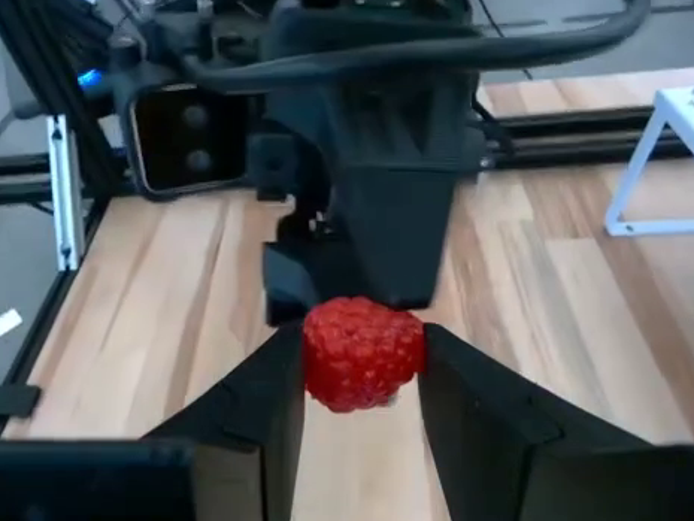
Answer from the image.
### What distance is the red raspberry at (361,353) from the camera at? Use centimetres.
9.0 centimetres.

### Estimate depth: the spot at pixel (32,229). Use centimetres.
51.6 centimetres.

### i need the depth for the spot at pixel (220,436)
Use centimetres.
5.7 centimetres.

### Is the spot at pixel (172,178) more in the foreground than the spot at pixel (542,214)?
Yes.

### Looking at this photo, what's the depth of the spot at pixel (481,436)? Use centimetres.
7.2 centimetres.

